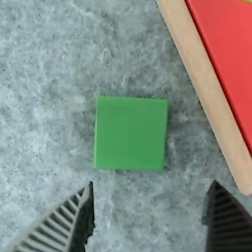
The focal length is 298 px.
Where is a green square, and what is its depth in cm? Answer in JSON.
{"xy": [131, 133], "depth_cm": 13.5}
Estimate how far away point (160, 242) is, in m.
0.15
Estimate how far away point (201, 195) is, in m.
0.15
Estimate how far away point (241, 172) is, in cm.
13.8
